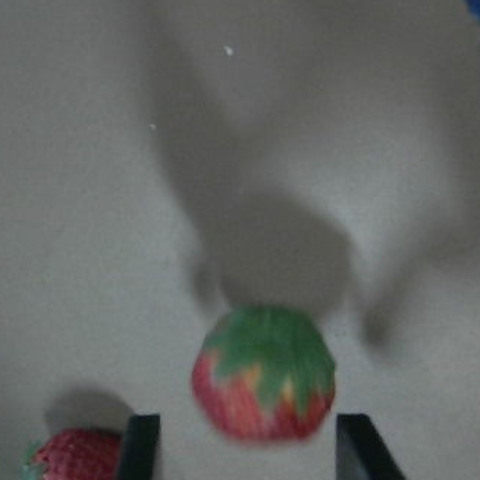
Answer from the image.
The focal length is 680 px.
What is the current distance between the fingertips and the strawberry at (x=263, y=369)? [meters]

0.027 meters

